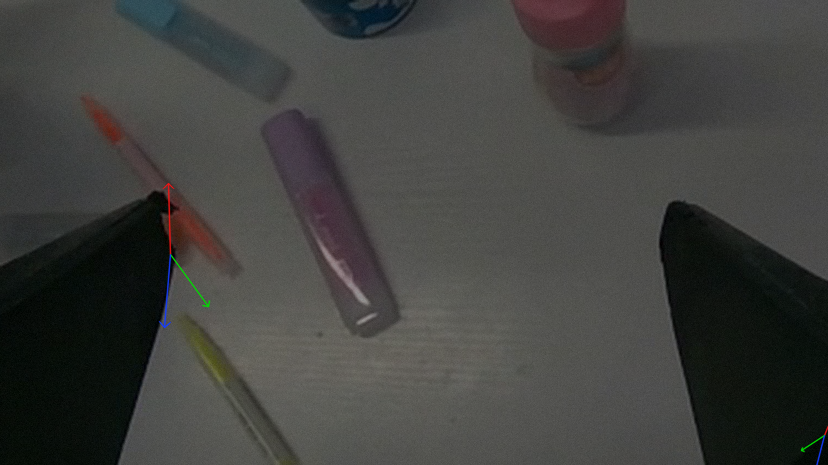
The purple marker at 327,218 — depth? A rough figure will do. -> The depth is 41 cm.
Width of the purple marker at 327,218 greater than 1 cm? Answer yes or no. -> yes
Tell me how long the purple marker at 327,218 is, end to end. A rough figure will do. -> 12 cm end to end.
